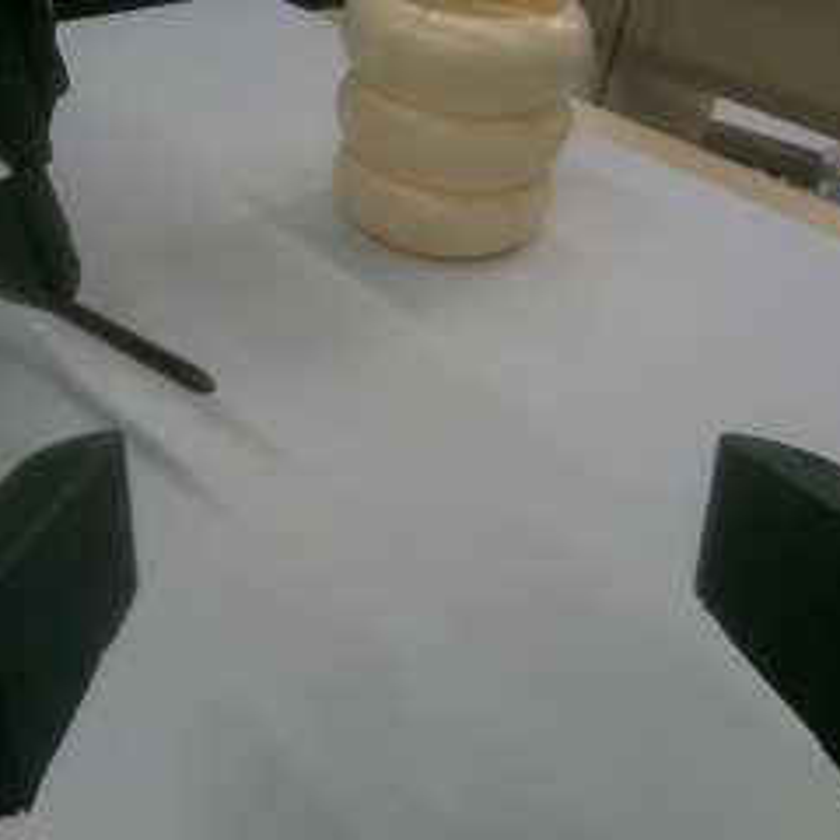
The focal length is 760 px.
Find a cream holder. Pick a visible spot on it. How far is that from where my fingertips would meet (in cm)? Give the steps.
Where the fingertips would meet: pixel (405, 464), depth: about 11.2 cm
Cream holder: pixel (460, 124), depth: about 29.6 cm
Ahead = object depth - fingertip depth = 29.6 - 11.2 = 18.4 cm
Right of the fingertips: about 3.6 cm
Down from the fingertips: about -12.2 cm
Distance = sqrt(ahead^2 + right^2 + down^2) = sqrt(18.4^2 + 3.6^2 + (-12.2)^2) = 22.4 cm
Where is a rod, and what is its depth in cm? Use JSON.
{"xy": [138, 348], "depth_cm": 25.9}
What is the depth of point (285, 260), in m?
0.331
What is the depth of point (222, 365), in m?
0.278
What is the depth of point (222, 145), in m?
0.408
